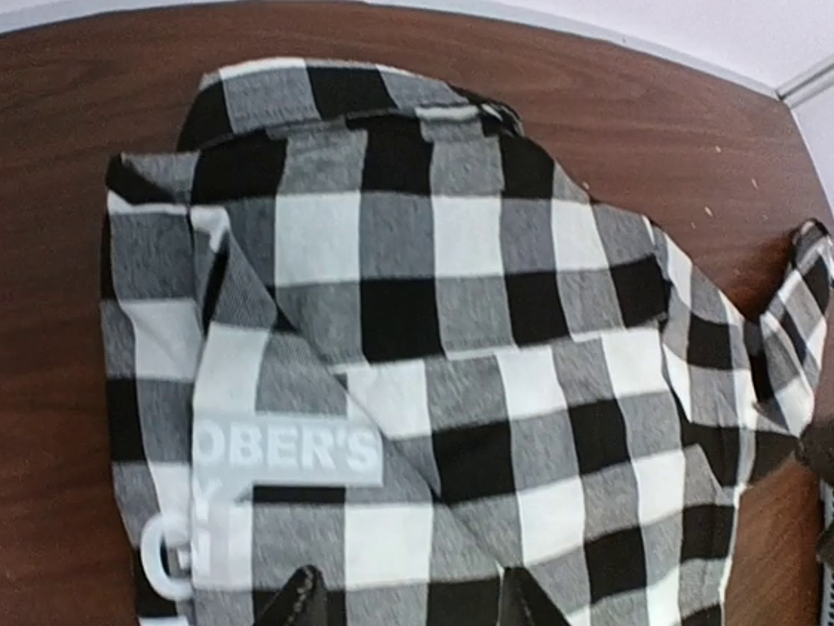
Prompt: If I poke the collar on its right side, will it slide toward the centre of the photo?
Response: no

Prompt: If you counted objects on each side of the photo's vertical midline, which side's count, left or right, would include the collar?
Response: left

